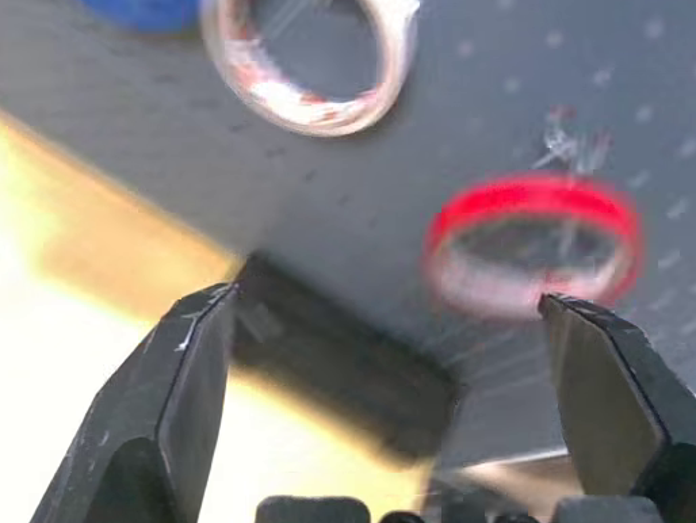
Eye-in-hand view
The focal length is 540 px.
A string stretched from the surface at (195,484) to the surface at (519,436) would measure 440 mm.
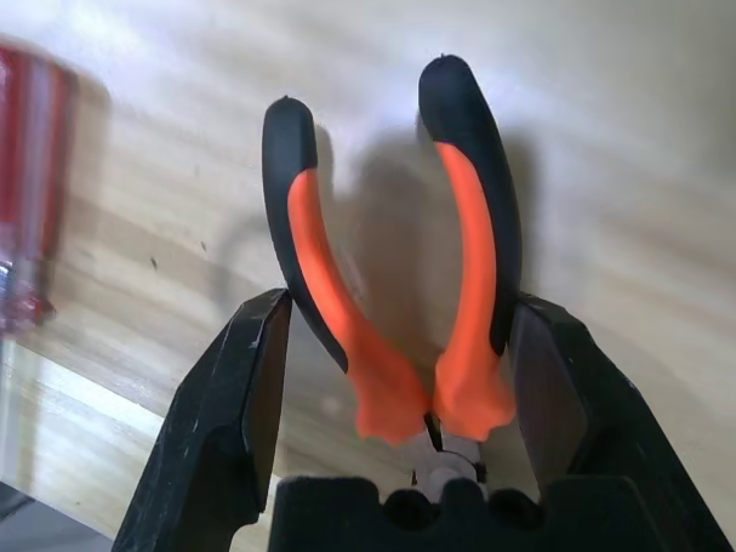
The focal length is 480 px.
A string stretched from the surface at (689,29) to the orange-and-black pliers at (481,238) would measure 80 mm.
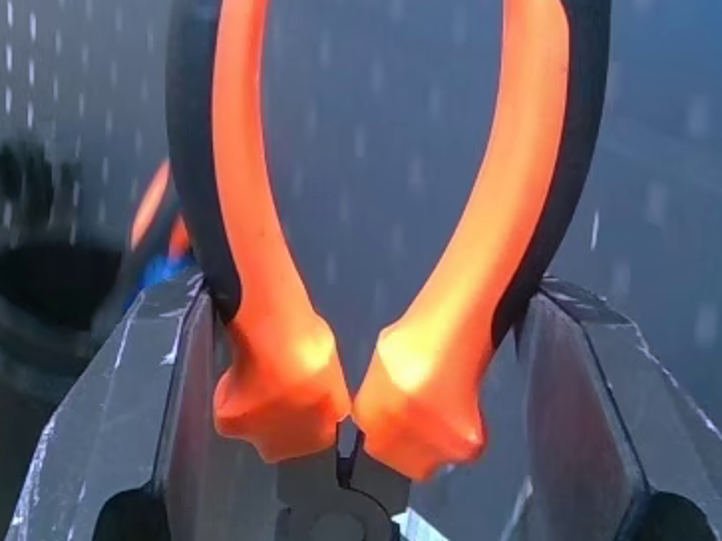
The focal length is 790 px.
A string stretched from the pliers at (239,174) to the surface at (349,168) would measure 161 mm.
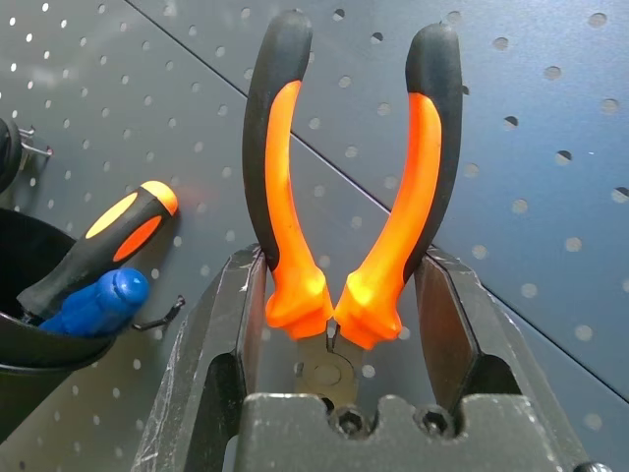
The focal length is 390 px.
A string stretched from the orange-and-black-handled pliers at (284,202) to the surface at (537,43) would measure 134 mm.
